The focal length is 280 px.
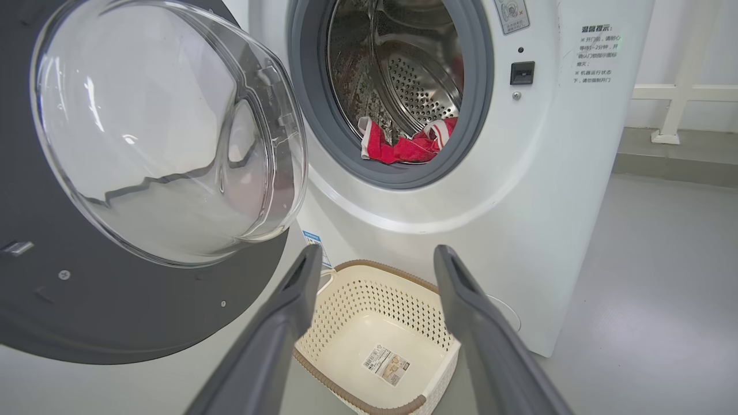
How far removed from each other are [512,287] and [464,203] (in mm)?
152

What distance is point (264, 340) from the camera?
0.225ft

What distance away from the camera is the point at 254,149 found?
1.092ft

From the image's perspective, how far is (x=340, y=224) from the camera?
2.044 feet

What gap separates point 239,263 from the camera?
1.214 ft

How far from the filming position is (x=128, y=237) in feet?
0.80

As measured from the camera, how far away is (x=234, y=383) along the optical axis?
5.7cm

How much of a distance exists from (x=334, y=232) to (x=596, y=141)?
0.50m

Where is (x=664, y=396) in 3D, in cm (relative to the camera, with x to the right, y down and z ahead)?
(47.5, 26.6, 42.1)

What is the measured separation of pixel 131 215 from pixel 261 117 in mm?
173

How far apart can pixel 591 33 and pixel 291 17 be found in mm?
396

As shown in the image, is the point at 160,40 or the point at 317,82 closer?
the point at 160,40

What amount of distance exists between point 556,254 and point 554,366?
26.8 centimetres

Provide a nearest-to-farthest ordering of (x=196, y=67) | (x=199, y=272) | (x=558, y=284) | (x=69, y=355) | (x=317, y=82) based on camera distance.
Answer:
(x=69, y=355) < (x=196, y=67) < (x=199, y=272) < (x=558, y=284) < (x=317, y=82)

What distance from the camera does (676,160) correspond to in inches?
32.39

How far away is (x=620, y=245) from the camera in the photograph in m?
0.69

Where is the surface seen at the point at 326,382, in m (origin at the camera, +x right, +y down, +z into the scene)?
(-0.060, 0.219, 0.407)

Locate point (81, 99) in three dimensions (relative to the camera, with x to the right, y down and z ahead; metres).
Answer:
(-0.212, -0.097, 0.200)

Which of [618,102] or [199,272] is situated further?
[199,272]

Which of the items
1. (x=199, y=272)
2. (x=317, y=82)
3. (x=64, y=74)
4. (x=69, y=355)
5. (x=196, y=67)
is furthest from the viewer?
(x=317, y=82)

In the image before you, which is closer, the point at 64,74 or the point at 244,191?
the point at 64,74

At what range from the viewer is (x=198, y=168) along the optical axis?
10.67 inches

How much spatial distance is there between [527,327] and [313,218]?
0.49 metres
